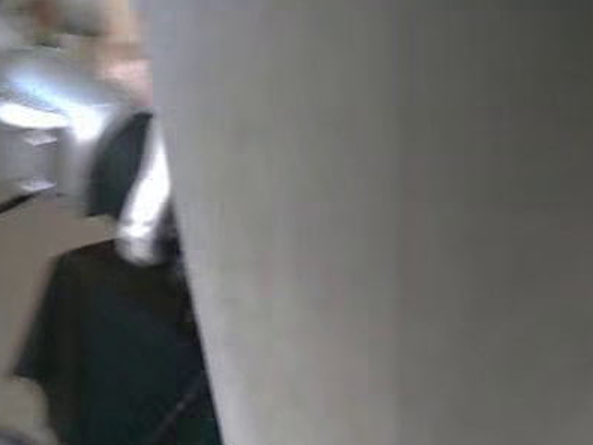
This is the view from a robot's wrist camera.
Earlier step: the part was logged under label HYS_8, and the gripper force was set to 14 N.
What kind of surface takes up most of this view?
A plain, smooth-looking grey surface takes up most of the view.

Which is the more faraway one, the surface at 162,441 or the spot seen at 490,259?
It's the surface at 162,441.

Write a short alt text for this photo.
A blurry close view of a grey panel, with dark and shiny silvery shapes to its left.

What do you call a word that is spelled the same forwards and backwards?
A word that reads the same in both directions is called a palindrome.

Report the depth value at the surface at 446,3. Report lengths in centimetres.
Its depth is about 4.0 cm.

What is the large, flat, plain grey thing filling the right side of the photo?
A grey panel or flat surface

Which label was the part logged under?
HYS_8

